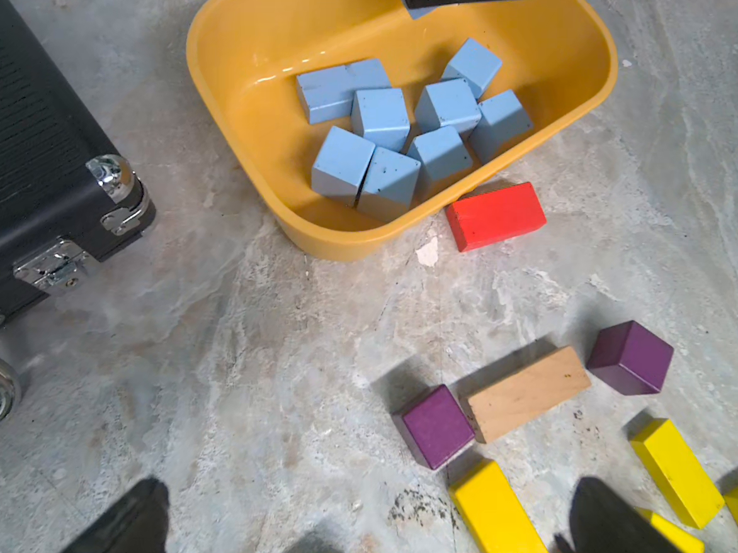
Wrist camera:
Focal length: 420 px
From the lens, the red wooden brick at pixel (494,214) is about 27.9 centimetres away.
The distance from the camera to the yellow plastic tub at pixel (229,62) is 26.8 centimetres.
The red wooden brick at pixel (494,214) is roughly 3.1 centimetres across.
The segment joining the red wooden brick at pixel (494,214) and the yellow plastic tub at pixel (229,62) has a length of 19.3 centimetres.
